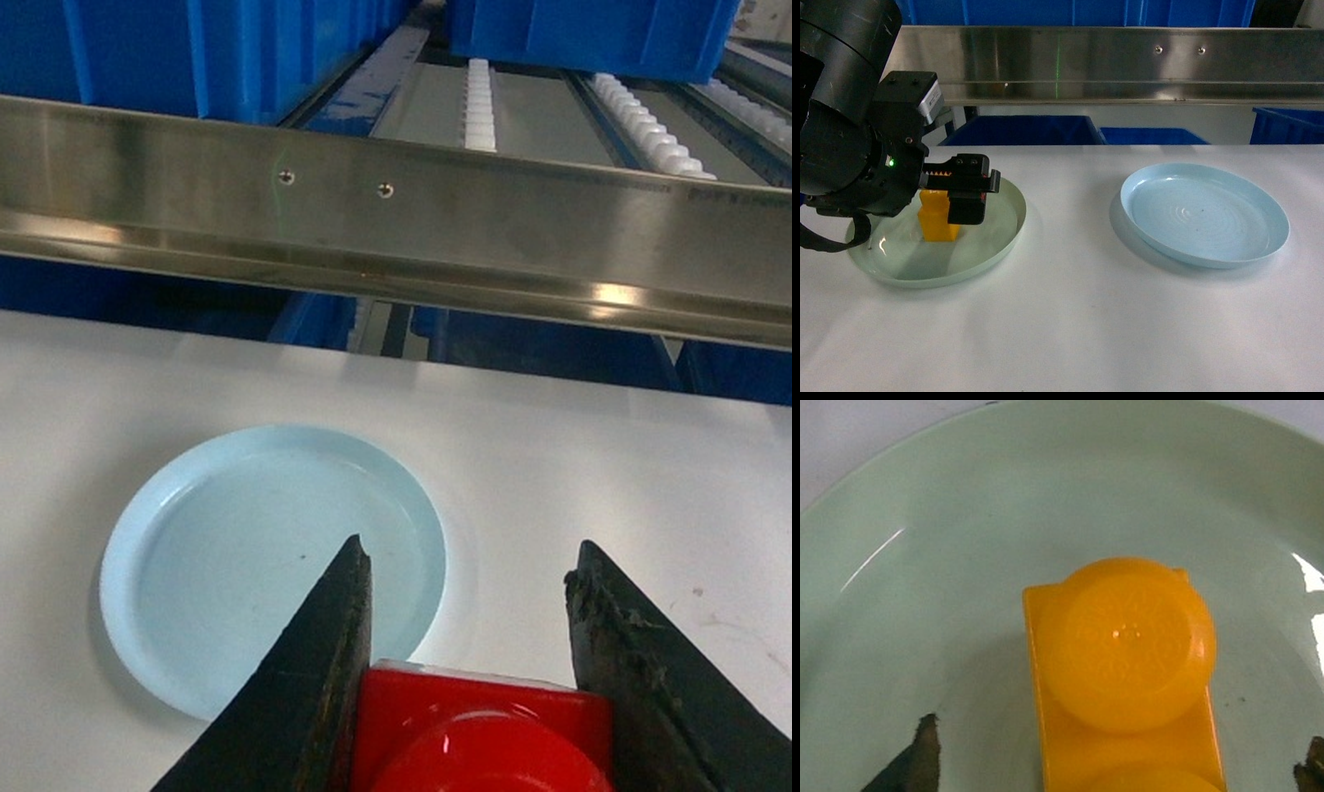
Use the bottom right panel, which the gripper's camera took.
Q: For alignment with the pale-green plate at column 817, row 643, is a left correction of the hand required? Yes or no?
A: yes
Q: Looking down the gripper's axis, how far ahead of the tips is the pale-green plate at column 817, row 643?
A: 38 millimeters
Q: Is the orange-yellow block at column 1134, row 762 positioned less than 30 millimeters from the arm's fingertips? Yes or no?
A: yes
